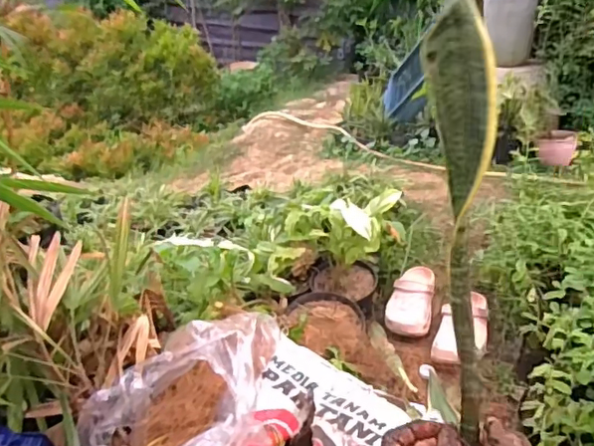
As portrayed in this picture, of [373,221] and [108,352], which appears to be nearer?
[108,352]

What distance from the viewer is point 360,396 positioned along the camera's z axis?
108.7 cm

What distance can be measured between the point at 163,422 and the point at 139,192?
1.508 m

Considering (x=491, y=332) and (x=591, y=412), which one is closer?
(x=591, y=412)

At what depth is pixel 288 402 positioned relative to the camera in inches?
41.46

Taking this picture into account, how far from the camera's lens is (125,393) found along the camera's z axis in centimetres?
92.4

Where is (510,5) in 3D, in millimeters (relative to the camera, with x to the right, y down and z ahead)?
(885, -898, 2267)

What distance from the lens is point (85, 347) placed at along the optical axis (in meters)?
1.001

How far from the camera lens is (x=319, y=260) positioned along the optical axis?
157.3 centimetres

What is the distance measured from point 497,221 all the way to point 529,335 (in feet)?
0.861

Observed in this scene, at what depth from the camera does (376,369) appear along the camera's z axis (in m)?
1.251

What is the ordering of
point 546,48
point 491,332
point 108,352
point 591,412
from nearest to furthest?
point 591,412 < point 108,352 < point 491,332 < point 546,48

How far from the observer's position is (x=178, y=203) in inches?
81.66

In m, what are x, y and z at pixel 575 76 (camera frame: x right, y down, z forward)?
(1.090, -0.573, 2.136)

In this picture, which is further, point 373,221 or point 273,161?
point 273,161

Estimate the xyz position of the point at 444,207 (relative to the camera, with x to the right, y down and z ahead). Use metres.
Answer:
(0.527, -0.056, 1.990)

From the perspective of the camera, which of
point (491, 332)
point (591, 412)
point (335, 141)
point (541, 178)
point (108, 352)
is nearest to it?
point (591, 412)

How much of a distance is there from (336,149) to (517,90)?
82.2 centimetres

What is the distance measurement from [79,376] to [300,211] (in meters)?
0.642

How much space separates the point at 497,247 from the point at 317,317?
1.477ft

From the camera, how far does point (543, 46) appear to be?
2.160 meters

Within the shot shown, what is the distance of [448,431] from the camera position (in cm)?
38.8

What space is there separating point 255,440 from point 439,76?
2.204ft
